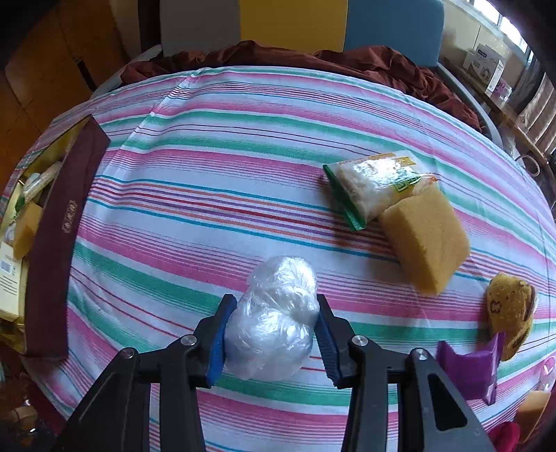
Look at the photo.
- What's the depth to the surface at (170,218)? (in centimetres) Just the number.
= 15.1
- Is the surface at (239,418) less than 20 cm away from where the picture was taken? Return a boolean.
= true
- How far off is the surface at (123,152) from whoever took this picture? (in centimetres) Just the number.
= 18.7
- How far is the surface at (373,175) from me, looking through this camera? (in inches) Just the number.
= 5.5
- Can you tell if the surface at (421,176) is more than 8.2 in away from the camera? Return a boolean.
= false
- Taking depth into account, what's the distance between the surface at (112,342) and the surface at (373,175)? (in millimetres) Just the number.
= 231
